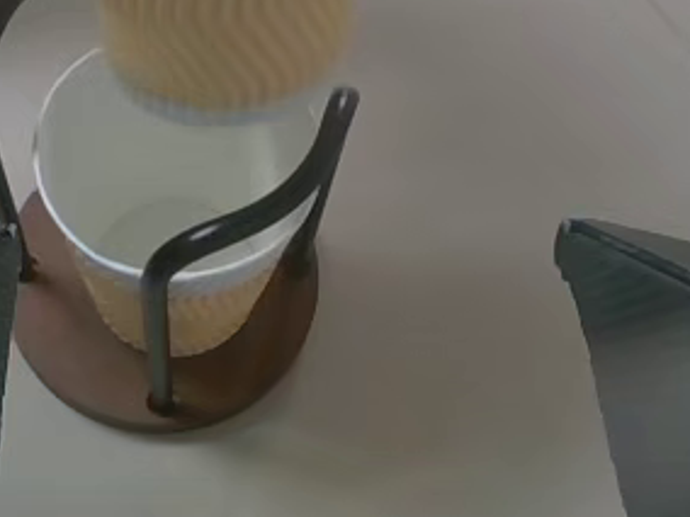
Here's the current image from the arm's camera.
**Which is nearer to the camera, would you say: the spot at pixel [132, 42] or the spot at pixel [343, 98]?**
The spot at pixel [132, 42]

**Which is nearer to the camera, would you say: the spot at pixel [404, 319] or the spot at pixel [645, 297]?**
The spot at pixel [645, 297]

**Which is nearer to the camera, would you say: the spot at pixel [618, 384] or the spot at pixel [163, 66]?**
The spot at pixel [618, 384]

